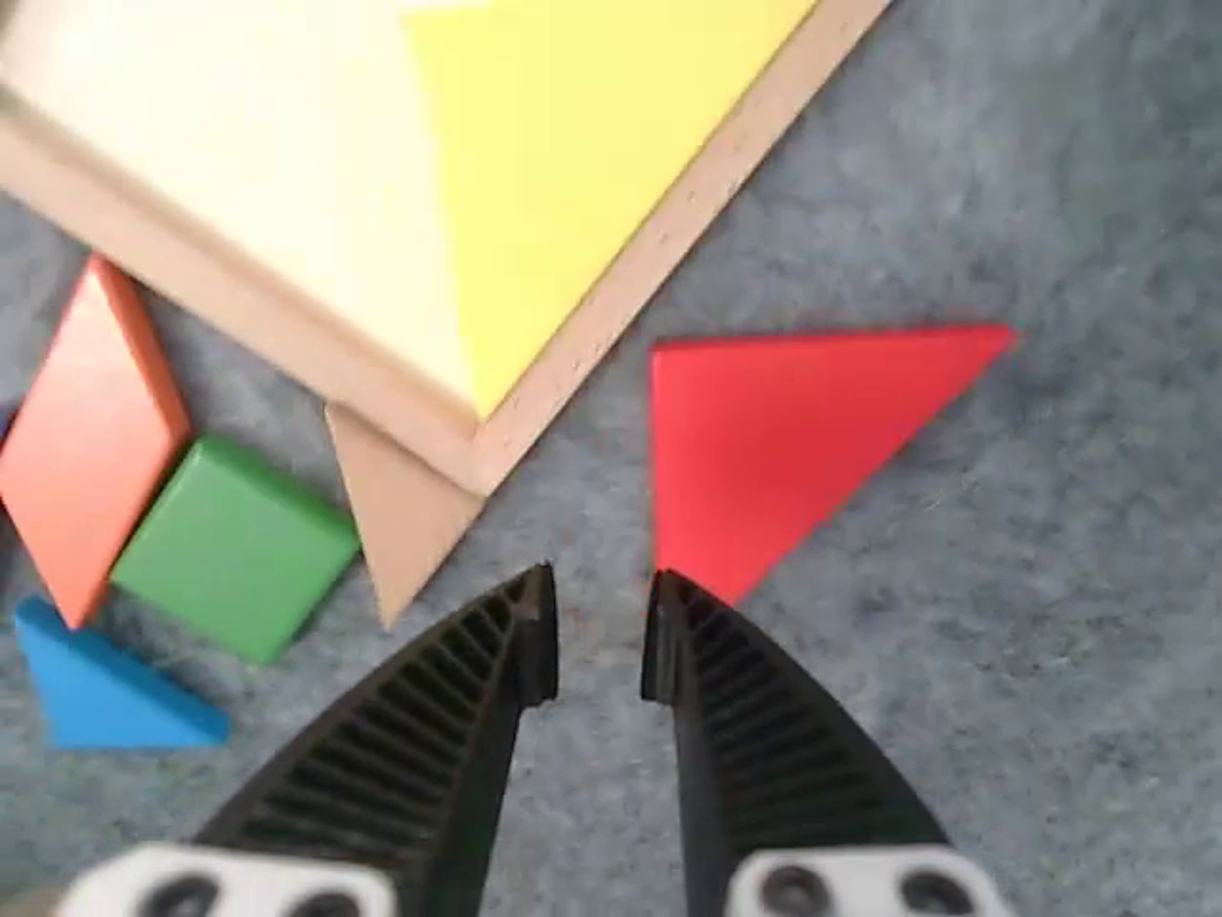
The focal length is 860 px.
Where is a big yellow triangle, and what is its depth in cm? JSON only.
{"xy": [556, 134], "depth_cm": 14.7}
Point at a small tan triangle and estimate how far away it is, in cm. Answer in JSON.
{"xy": [392, 526], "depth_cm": 16.8}
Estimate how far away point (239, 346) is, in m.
0.162
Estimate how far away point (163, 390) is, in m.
0.159
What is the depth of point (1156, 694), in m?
0.199
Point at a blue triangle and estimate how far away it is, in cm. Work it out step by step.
Position in the image: (94, 688)
Edge pixels: (74, 747), (132, 653)
Size in the image = √((132 - 74)² + (747 - 653)²) = 110 px
True size ≈ 2.2 cm
Depth = focal length × true size / size in the image = 860 × 2.2 / 110 = 17.2 cm
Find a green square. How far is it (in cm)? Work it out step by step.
Position in the image: (235, 547)
Edge pixels: (157, 500), (317, 604)
Size in the image = √((317 - 157)² + (604 - 500)²) = 191 px
True size ≈ 3.6 cm
Depth = focal length × true size / size in the image = 860 × 3.6 / 191 = 16.2 cm
